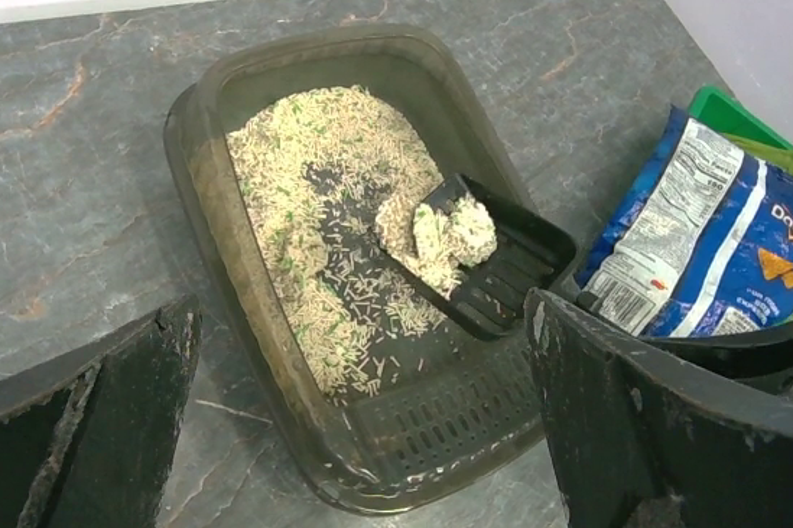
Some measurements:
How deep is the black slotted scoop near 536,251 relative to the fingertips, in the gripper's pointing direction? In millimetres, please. Approx. 170 millimetres.
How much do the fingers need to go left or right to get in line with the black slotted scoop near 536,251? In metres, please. Right by 0.122 metres.
